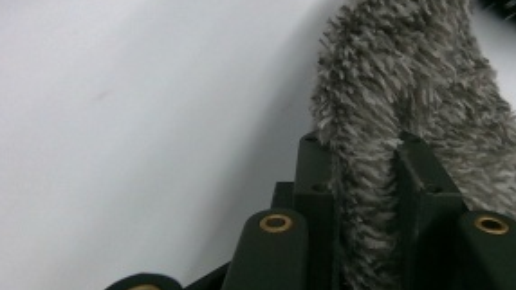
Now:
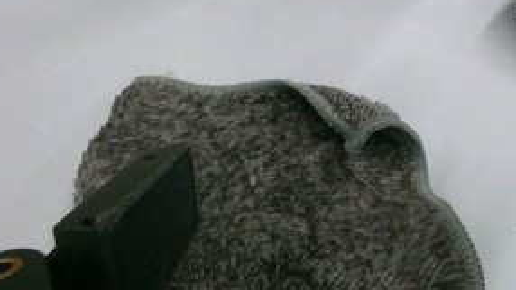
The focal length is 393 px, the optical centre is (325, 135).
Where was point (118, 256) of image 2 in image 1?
on the gripper
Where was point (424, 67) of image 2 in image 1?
hidden
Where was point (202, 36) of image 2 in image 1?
[117, 19]
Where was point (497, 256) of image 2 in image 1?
hidden
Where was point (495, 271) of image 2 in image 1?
hidden
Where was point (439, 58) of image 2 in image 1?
hidden
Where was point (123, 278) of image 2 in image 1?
on the gripper
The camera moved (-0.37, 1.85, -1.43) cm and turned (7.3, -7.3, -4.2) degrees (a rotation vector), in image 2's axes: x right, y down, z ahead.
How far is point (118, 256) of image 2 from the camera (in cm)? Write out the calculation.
In image 1: it moves with the camera, so can't triangulate
Depth by eye ≈ 6.4 cm
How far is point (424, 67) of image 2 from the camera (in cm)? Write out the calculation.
In image 1: hidden, so can't triangulate
Depth by eye ≈ 21.3 cm
